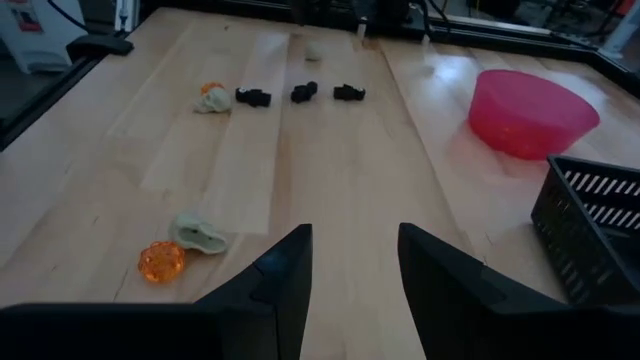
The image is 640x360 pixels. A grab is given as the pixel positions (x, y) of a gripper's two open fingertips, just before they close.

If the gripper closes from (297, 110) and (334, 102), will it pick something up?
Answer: No

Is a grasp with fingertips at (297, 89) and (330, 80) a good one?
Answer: No

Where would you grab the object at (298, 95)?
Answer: [[277, 86], [331, 104]]

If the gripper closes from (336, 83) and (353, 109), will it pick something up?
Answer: Yes

